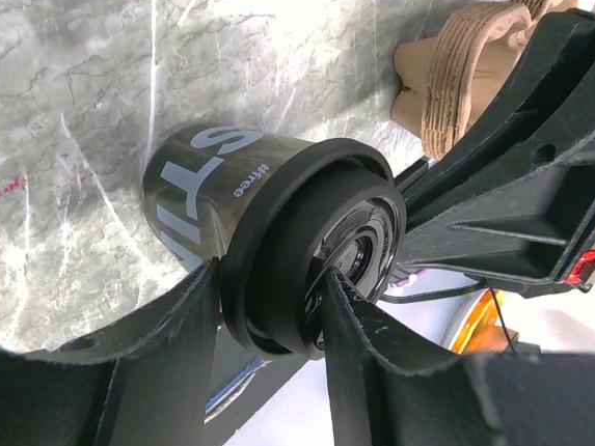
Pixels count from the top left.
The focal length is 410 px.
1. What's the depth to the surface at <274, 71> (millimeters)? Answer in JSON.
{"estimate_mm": 226}
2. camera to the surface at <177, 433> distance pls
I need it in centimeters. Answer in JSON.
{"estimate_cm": 8.6}
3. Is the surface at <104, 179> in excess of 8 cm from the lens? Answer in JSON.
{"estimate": true}
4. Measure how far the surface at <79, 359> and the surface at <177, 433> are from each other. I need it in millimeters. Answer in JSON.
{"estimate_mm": 37}
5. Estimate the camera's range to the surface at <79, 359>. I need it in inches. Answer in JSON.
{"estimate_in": 2.4}
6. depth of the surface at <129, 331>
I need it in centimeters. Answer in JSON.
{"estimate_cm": 8.3}
